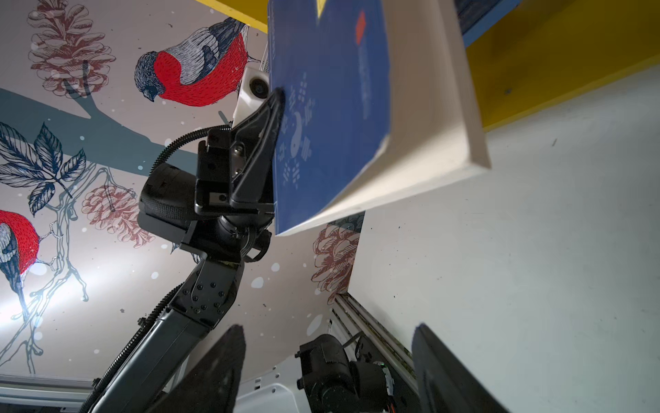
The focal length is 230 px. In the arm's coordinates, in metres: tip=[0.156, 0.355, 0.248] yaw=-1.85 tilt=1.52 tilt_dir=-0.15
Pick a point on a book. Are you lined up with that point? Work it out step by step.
Book: at (363, 45)
Spot straight below the gripper: right of the image
Gap right in the image ~ 0.090 m, after correcting for the viewing angle (in raw pixels, the point is left of the landing spot)
Gap up in the image ~ 0.028 m
Image right, in the arm's axes = (cos(yaw), sin(yaw)) = (cos(-1.85), sin(-1.85)) = (-0.276, -0.961)
Image up, in the arm's axes = (-sin(yaw), cos(yaw)) = (0.961, -0.276)
Move = gap right * image right + gap up * image up = 0.090 * (-0.276, -0.961) + 0.028 * (0.961, -0.276) = (0.002, -0.094) m
New position = tip + move = (0.156, 0.355) + (0.002, -0.094) = (0.158, 0.261) m
Length of the move = sqrt(0.002**2 + (-0.094)**2) = 0.094 m
Lined up (within 0.02 m)? 0.094 >= 0.02, so no
